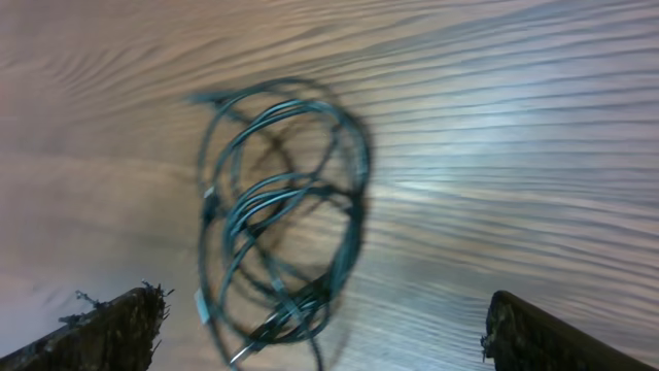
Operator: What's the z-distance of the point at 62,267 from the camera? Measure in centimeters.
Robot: 40.1 centimeters
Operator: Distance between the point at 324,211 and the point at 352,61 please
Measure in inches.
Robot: 4.6 inches
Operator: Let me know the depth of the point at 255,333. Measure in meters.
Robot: 0.289 meters
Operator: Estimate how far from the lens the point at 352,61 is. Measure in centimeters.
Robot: 25.5 centimeters
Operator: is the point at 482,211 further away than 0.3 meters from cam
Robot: no
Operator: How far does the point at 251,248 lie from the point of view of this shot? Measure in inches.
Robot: 11.5 inches
